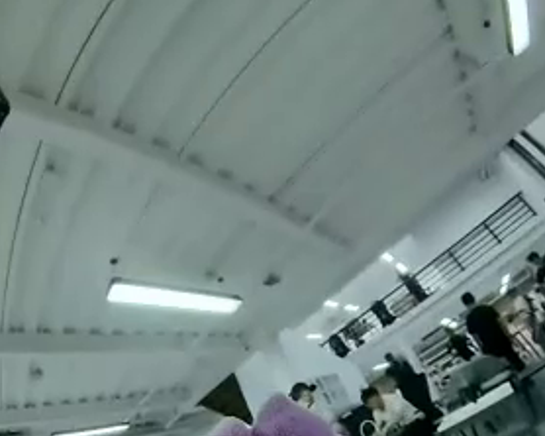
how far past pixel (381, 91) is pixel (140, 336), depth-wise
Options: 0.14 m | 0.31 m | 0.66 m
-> 0.66 m
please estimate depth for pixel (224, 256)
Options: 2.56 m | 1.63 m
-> 2.56 m
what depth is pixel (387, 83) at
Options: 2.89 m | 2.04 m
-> 2.04 m
